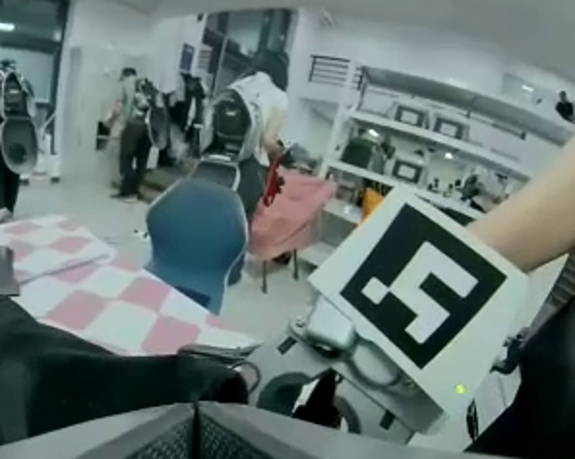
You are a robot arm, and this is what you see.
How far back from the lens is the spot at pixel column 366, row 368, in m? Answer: about 0.140 m
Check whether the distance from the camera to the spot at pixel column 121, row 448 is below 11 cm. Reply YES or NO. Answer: YES
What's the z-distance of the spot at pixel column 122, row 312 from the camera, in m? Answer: about 0.354 m
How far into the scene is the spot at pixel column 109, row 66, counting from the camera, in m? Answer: about 3.049 m
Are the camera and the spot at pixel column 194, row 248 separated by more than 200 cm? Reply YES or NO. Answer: NO
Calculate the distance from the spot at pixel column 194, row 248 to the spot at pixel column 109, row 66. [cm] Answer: about 339.0 cm
